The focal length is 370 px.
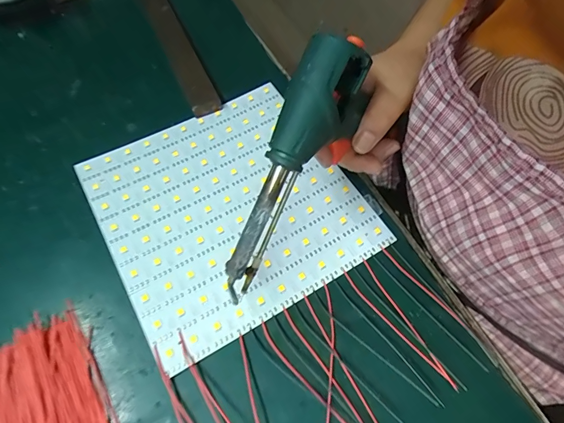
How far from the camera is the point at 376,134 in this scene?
27.1cm

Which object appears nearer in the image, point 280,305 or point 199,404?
point 199,404

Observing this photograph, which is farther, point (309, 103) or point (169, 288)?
point (169, 288)

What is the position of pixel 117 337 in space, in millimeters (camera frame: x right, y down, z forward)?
(-126, 96, 285)

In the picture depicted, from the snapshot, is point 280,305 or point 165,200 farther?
point 165,200

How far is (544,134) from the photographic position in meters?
0.211

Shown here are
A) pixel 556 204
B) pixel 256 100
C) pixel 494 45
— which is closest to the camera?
pixel 556 204

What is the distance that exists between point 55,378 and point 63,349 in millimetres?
20

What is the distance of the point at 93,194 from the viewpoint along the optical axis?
1.100 feet

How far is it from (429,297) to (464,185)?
3.72 inches

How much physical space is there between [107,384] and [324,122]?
24.1 cm

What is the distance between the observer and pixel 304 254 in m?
0.315

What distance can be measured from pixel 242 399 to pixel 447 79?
0.835 feet

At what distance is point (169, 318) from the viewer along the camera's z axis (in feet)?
0.944

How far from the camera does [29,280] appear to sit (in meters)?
0.301

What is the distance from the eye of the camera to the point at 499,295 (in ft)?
0.842

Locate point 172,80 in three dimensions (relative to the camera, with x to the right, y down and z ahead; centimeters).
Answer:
(-18.9, -22.6, 64.1)

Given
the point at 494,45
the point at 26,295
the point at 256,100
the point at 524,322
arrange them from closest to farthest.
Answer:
the point at 494,45 < the point at 524,322 < the point at 26,295 < the point at 256,100

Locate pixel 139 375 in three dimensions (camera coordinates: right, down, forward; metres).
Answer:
(-0.105, 0.120, 0.273)

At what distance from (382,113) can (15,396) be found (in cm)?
32.5

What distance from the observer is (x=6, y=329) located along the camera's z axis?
0.282 m

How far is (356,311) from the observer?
0.295 metres

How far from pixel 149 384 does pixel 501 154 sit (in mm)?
279
